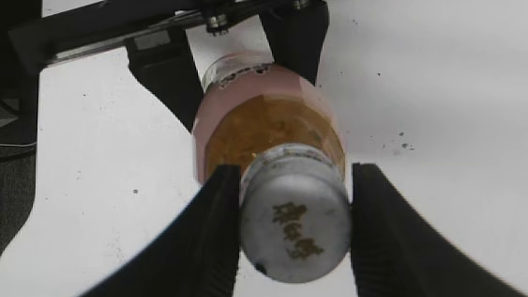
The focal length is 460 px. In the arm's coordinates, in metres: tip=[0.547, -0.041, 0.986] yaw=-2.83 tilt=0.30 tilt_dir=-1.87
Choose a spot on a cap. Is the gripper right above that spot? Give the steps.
Cap: at (294, 225)
Going straight down, the gripper lands at: (297, 200)
Error right in the picture ≈ -0.002 m
Error up in the picture ≈ -0.003 m
Picture right, in the arm's axes = (cos(yaw), sin(yaw)) = (cos(-2.83), sin(-2.83)) = (-0.952, -0.307)
Picture up, in the arm's axes = (-sin(yaw), cos(yaw)) = (0.307, -0.952)
Move = error right × picture right + error up × picture up = -0.002 × (-0.952, -0.307) + (-0.003) × (0.307, -0.952) = (0.001, 0.003) m
Goal = tip + move = (0.547, -0.041) + (0.001, 0.003) = (0.548, -0.038) m
Length of the move = √(0.001² + 0.003²) = 0.003 m
Lined up (within 0.02 m)? 0.003 < 0.02, so yes
